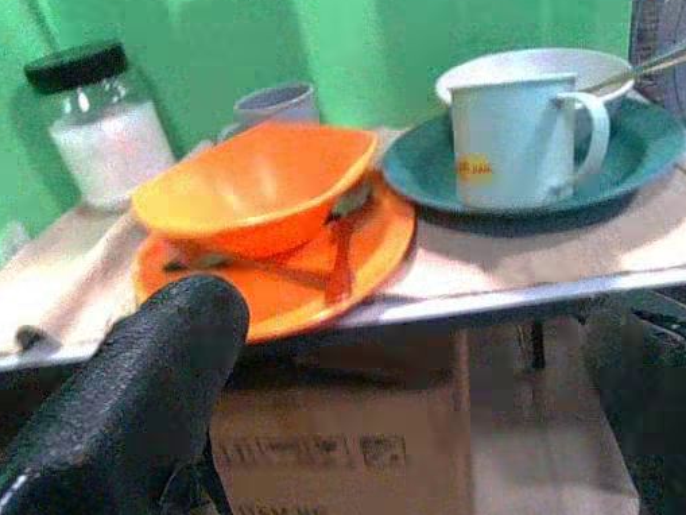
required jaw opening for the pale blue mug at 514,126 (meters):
0.090
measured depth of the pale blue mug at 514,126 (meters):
0.318
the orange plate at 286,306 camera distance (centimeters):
34.4
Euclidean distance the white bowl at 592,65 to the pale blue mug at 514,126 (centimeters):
19.2
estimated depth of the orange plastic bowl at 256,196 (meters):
0.457
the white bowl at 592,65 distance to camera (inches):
17.9
